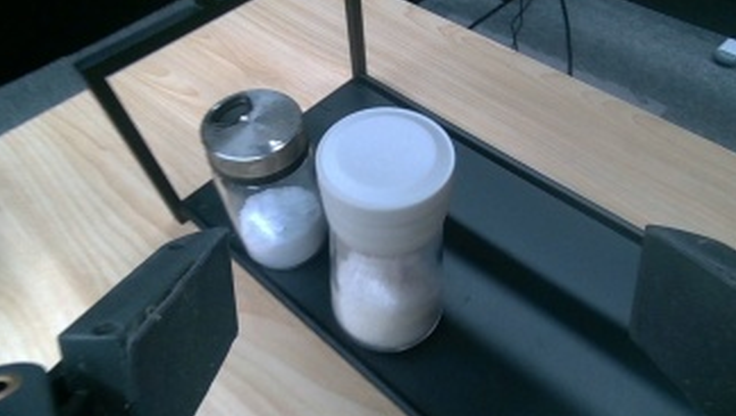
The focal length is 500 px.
> Is the camera more than 13cm away from the white-capped jar at column 385, row 228? (yes/no)
Yes.
> Depth check: which is nearer the camera, point column 557, row 35 or point column 450, row 264?
Point column 450, row 264.
> How far is point column 619, row 80 from me, looking through this camera?
~137.5cm.
> How far is point column 630, row 121 from me, looking through this camera?
~40.5cm.
> How much distance separates the camera from point column 659, row 148?
~38.4cm.
> How far into the scene is point column 596, row 239, counting from the camera?
~32.0cm.
> How far is point column 39, row 182 from where the picture was taken?
~39.6cm.
